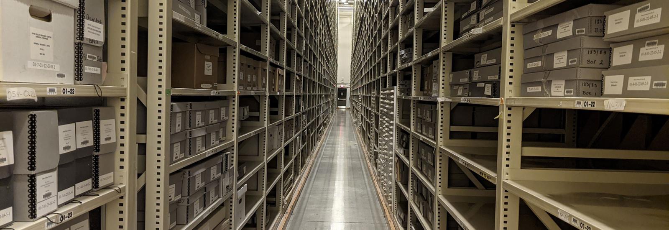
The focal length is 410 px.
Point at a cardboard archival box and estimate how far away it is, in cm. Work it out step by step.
Pixel: (567, 25)
Opposite edges: (523, 38), (617, 6)
Apparent span = sqrt((617 - 523)^2 + (38 - 6)^2) = 99 px
Physical span ≈ 36.8 cm
Distance = focal length * physical span / apparent span = 410 * 36.8 / 99 = 152.4 cm
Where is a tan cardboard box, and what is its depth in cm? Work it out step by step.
Pixel: (194, 65)
Opposite edges: (172, 53), (217, 78)
Apparent span = sqrt((217 - 172)^2 + (78 - 53)^2) = 51 px
Physical span ≈ 27.9 cm
Distance = focal length * physical span / apparent span = 410 * 27.9 / 51 = 224.3 cm
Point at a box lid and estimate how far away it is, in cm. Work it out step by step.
Pixel: (569, 16)
Opposite edges: (522, 29), (619, 5)
Apparent span = sqrt((619 - 522)^2 + (29 - 5)^2) = 100 px
Physical span ≈ 36.0 cm
Distance = focal length * physical span / apparent span = 410 * 36.0 / 100 = 147.6 cm
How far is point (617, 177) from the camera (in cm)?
171.8
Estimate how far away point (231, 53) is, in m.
2.58
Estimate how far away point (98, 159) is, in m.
1.53
